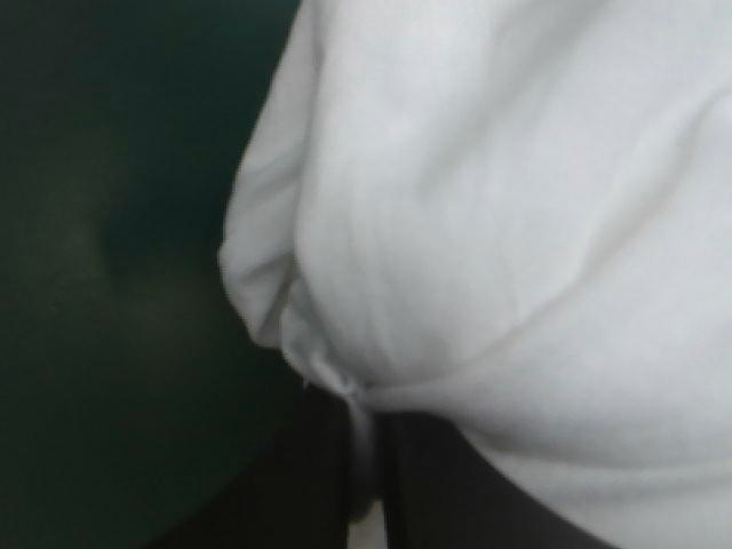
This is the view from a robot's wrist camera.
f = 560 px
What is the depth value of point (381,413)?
3.8 inches.
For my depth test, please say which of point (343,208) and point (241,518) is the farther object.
Point (343,208).
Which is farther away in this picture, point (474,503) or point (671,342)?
Point (671,342).
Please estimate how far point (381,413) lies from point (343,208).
1.4 inches.
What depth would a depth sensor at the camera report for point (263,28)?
3.7 inches.
